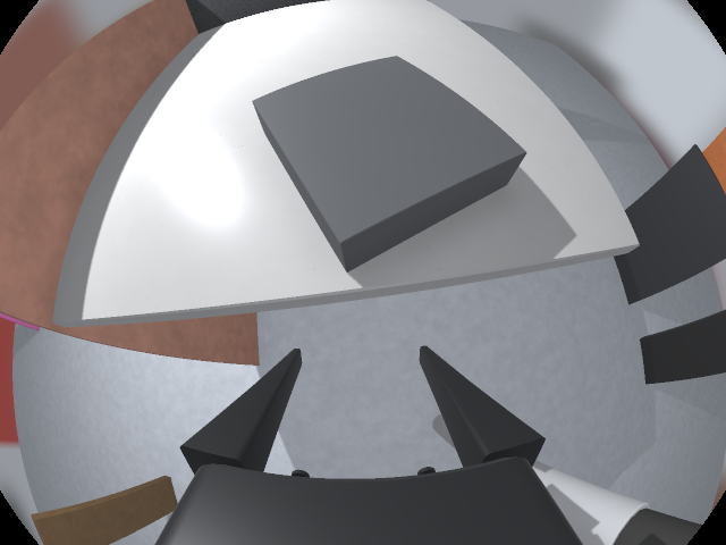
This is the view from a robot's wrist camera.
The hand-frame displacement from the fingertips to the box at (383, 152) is 1.9cm right, 13.8cm up and 5.3cm forward.
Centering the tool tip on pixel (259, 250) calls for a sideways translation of 9.0cm left.
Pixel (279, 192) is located 17.6cm from the end effector's fingertips.
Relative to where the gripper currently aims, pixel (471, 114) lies 10.9cm right and 19.7cm up.
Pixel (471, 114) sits 21.1cm from the camera.
